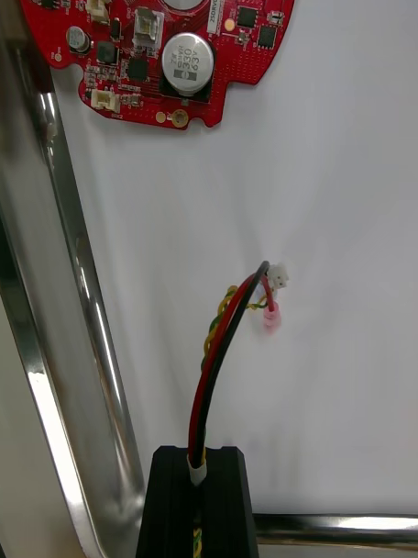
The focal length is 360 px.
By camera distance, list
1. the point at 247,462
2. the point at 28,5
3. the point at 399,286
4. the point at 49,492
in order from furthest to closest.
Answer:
the point at 49,492, the point at 247,462, the point at 399,286, the point at 28,5

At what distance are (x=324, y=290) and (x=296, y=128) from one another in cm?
6.3

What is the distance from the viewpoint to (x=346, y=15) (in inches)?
4.70

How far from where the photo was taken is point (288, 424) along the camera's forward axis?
0.168 m

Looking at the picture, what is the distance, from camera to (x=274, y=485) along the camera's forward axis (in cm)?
18.0

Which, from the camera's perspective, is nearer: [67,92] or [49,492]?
[67,92]

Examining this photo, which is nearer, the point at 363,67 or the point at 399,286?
the point at 363,67

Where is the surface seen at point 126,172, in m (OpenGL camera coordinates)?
(-0.033, 0.042, -0.143)

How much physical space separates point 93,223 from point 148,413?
95 mm

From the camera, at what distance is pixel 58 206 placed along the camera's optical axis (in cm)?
14.3

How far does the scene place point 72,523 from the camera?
0.166 metres

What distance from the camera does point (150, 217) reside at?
0.482 ft

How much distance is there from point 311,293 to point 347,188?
4.3 cm

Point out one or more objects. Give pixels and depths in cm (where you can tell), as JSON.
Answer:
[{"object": "round red circuit board", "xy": [161, 53]}, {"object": "metal tray", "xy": [74, 310], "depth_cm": 15.3}]

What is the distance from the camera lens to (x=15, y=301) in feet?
0.434

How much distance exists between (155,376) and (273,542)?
0.346 ft

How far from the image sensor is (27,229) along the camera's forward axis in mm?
131

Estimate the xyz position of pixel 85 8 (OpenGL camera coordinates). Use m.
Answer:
(-0.041, 0.089, -0.117)
